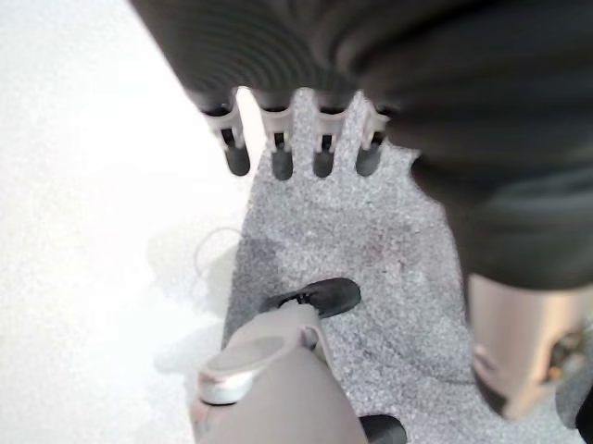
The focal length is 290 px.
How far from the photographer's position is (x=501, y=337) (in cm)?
7.0

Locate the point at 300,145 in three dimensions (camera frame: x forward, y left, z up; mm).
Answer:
(627, 5, 199)

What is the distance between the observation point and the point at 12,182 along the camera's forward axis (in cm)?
59.8

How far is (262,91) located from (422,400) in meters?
0.646

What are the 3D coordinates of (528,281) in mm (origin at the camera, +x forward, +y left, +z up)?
(60, -46, -9)

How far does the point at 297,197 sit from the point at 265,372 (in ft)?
1.367

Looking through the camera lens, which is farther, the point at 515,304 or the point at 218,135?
the point at 218,135

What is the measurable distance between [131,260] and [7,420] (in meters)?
0.379

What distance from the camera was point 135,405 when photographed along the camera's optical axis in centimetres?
55.7

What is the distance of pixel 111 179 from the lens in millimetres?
608

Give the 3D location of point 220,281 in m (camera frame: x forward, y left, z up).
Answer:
(0.592, 0.168, -0.090)

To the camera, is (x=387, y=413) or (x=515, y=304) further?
(x=387, y=413)

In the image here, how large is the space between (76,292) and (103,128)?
1.138 feet

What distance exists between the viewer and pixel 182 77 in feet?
0.264

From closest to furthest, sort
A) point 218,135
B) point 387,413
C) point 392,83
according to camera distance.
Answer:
point 392,83 → point 218,135 → point 387,413

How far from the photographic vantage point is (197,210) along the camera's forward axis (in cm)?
60.8

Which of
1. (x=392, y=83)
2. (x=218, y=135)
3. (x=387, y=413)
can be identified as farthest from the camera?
(x=387, y=413)

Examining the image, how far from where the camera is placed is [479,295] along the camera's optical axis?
7.0cm

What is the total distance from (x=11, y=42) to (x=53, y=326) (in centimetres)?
64.0

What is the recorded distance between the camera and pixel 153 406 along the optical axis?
0.558m

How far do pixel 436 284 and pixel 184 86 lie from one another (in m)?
0.613

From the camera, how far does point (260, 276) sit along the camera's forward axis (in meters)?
0.589

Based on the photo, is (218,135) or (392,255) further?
(392,255)
